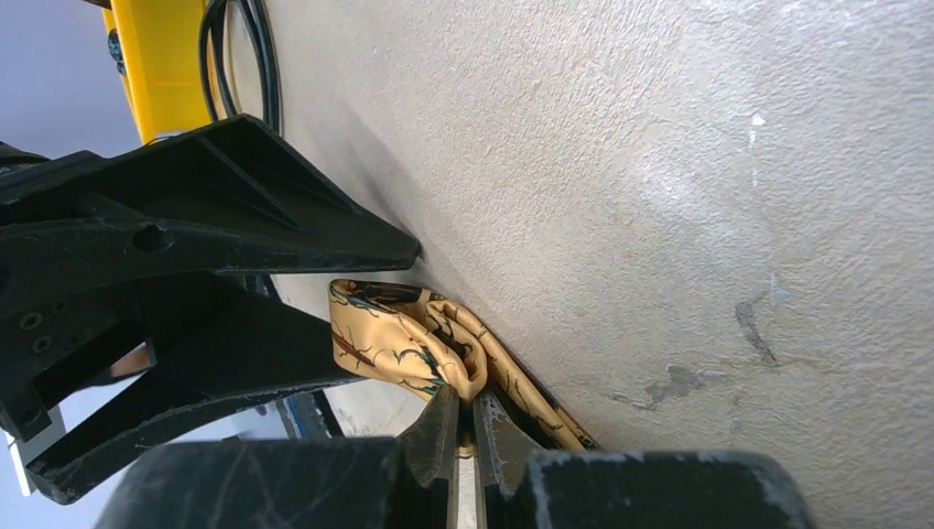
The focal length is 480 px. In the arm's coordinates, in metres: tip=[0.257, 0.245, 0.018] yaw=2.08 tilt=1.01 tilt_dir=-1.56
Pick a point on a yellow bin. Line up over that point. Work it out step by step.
Yellow bin: pixel (156, 24)
Where the gripper would land: (497, 377)
Error right in the image ≈ -0.381 m
Error up in the image ≈ 0.148 m
Image right, in the arm's axes = (cos(yaw), sin(yaw)) = (cos(2.08), sin(2.08)) = (-0.487, 0.873)
Image up, in the arm's axes = (-sin(yaw), cos(yaw)) = (-0.873, -0.487)
Move = error right × image right + error up × image up = -0.381 × (-0.487, 0.873) + 0.148 × (-0.873, -0.487) = (0.056, -0.405) m
New position = tip + move = (0.257, 0.245) + (0.056, -0.405) = (0.313, -0.160) m
Length of the move = √(0.056² + (-0.405)²) = 0.409 m
Lined up before the move (within 0.02 m)? 0.409 ≥ 0.02, so no
